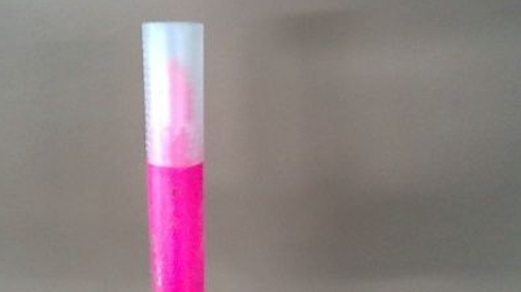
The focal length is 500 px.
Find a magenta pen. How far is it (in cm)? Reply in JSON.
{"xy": [174, 43], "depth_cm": 12.0}
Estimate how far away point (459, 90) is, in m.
0.190
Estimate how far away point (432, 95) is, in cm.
19.3
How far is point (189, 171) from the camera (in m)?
0.129
